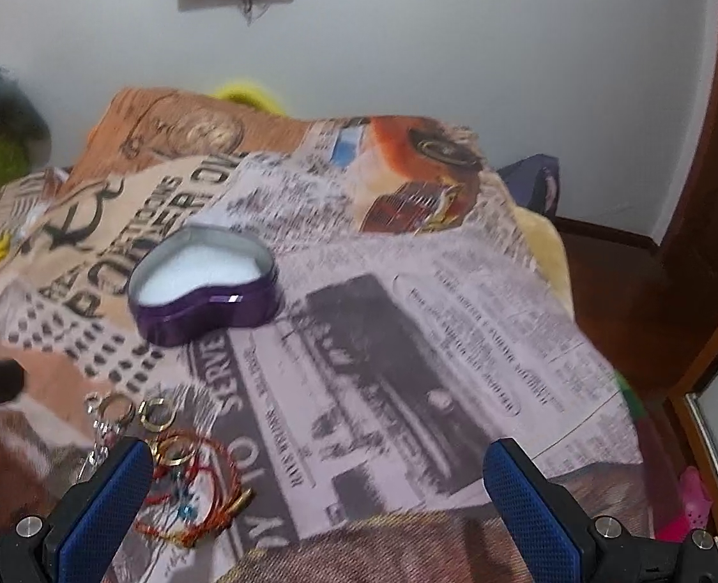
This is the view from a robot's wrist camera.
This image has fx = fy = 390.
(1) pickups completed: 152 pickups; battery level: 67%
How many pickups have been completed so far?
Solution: 152 pickups
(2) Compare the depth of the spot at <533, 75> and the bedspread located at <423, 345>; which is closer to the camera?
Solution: the bedspread located at <423, 345>
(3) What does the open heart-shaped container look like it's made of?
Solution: It looks like shiny metal, similar to a tin.
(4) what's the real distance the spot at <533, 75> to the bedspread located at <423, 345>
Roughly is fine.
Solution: approx. 147 cm
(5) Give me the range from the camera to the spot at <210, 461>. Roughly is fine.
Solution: approx. 16 cm
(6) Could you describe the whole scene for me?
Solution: The gripper is over a bed with a spread printed with vintage cars and lettering. An open purple heart-shaped tin sits on it, with a small pile of rings, bracelets and other jewelry nearby. Behind the bed is a plain pale wall, and a dark wooden floor shows on the right.
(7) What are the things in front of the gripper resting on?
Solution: They are resting on a bed covered with a printed, newspaper-style cloth.
